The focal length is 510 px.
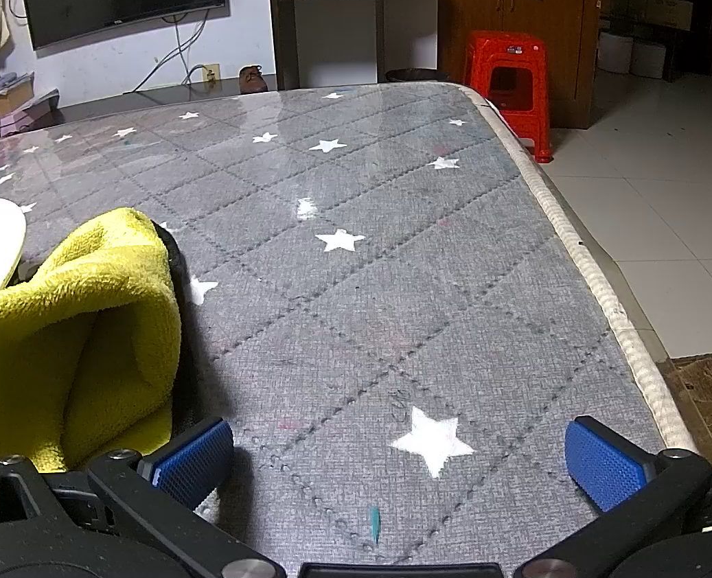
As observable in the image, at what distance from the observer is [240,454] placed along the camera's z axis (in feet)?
0.519

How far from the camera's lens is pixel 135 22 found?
80.12 inches

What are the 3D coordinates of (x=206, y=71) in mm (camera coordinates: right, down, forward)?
(-716, -1016, 2192)

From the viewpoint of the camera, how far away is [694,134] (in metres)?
2.365

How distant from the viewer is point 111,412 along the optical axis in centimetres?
15.3

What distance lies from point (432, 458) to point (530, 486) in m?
0.032

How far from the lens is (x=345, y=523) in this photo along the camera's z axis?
136mm

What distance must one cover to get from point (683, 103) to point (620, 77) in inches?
21.46

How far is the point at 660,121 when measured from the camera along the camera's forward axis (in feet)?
8.265

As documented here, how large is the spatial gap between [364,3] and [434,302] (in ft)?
6.637

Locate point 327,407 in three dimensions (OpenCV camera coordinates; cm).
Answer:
(-1.0, 4.0, 17.3)

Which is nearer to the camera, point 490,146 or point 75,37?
point 490,146

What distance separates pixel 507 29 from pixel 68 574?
2449 millimetres

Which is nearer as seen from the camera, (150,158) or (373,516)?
(373,516)

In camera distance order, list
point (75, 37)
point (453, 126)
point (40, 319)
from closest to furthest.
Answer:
point (40, 319) < point (453, 126) < point (75, 37)

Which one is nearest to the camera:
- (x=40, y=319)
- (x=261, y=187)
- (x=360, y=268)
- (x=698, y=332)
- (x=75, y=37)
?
(x=40, y=319)

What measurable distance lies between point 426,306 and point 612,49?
12.616 ft

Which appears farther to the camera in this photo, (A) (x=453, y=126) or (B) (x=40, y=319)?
(A) (x=453, y=126)

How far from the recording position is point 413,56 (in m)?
2.103

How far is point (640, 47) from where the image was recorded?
316.5 centimetres

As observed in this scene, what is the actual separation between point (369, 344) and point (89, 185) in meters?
0.285

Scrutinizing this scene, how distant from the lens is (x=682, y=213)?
5.375 feet

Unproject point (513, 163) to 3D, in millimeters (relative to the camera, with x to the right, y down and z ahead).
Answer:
(105, -86, 331)
